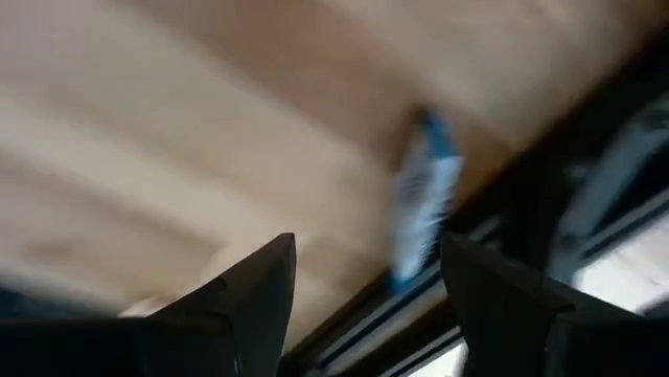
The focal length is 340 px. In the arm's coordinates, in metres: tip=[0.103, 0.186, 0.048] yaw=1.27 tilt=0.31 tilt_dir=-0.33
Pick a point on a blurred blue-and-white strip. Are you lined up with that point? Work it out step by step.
Blurred blue-and-white strip: at (424, 199)
Where the gripper would land: (365, 151)
Gap right in the image ≈ 0.024 m
Gap up in the image ≈ -0.009 m
Image right, in the arm's axes = (cos(yaw), sin(yaw)) = (cos(1.27), sin(1.27)) = (0.296, 0.955)
Image up, in the arm's axes = (-sin(yaw), cos(yaw)) = (-0.955, 0.296)
Move = gap right × image right + gap up × image up = 0.024 × (0.296, 0.955) + (-0.009) × (-0.955, 0.296) = (0.016, 0.020) m
New position = tip + move = (0.103, 0.186) + (0.016, 0.020) = (0.119, 0.206) m
Distance to move = √(0.016² + 0.020²) = 0.026 m
Lined up (within 0.02 m)? 0.026 ≥ 0.02, so no
